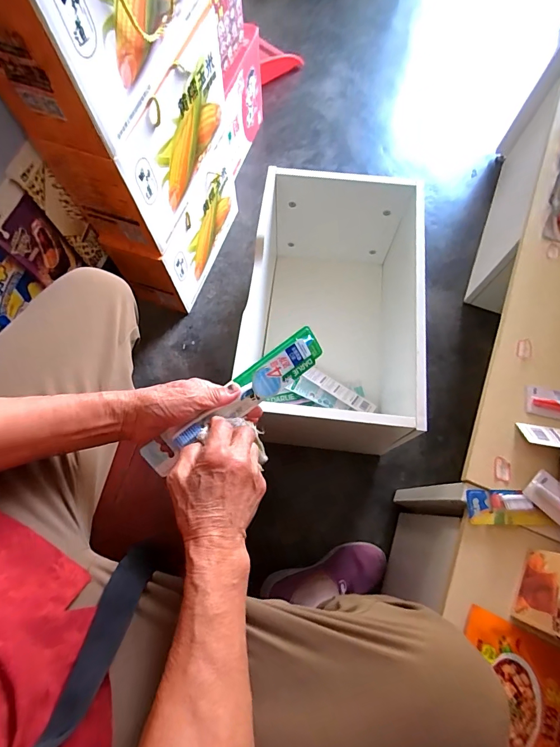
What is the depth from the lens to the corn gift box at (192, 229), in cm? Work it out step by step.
Edges: (108, 255), (230, 157)
Physical size across the view ≈ 35.8 cm
Apparent size = √((230 − 108)² + (255 − 157)²) = 156 px
Focal length ≈ 370 px
Depth = focal length × physical size ÷ apparent size = 370 × 35.8 ÷ 156 = 84.9 cm
